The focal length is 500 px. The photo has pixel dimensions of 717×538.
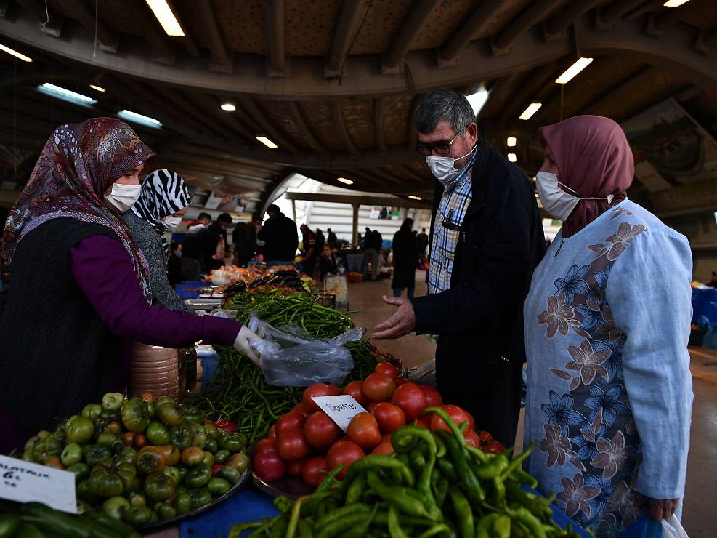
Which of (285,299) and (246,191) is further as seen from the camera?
(246,191)

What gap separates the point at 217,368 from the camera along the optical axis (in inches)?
98.1

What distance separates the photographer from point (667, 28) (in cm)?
706

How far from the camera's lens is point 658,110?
10608 mm

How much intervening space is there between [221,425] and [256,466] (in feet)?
1.11

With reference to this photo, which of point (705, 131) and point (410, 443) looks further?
point (705, 131)

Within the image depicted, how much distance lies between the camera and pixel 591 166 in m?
1.73

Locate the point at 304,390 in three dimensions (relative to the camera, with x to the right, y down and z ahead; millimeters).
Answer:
(-219, 491, 2011)

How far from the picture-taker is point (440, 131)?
2229mm

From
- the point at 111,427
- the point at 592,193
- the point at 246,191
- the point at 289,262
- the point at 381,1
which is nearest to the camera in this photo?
the point at 111,427

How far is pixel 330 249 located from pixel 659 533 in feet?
50.4

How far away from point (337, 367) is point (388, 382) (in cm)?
40

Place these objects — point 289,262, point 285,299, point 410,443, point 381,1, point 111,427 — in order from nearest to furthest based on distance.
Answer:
point 410,443
point 111,427
point 285,299
point 381,1
point 289,262

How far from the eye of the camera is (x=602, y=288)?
63.8 inches

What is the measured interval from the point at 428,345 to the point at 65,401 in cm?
691

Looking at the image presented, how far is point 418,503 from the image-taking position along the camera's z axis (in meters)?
0.94

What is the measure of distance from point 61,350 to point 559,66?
8087 mm

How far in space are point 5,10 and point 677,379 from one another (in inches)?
349

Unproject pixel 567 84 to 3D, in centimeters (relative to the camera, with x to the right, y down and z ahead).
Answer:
(403, -356, 975)

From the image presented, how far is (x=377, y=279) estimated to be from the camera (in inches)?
820

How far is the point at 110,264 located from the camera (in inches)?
65.3

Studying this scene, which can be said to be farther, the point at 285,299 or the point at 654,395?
the point at 285,299

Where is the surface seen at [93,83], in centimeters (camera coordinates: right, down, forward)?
(-591, -411, 1091)
